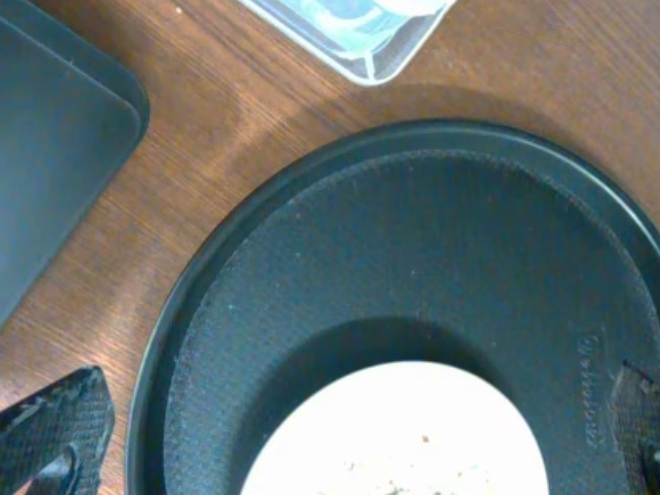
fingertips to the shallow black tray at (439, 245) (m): 0.230
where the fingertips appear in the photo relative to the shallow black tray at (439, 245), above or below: below
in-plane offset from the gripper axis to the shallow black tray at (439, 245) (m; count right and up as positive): 0.046, -0.089
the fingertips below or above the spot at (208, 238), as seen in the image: below
